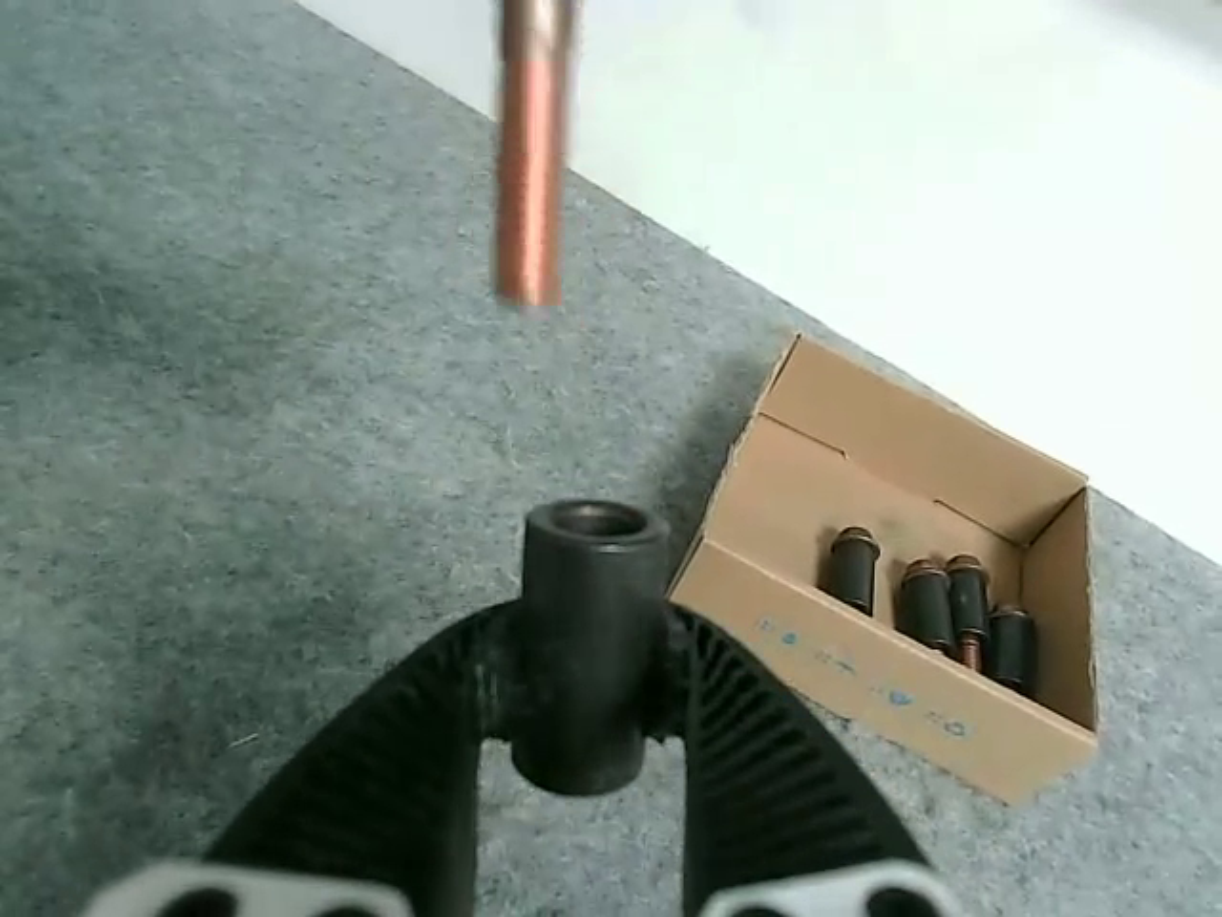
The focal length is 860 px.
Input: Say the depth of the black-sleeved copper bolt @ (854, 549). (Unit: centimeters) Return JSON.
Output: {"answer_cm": 36.7}
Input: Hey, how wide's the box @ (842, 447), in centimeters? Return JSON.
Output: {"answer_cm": 16.7}
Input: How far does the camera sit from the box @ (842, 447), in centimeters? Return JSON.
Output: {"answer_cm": 43.1}
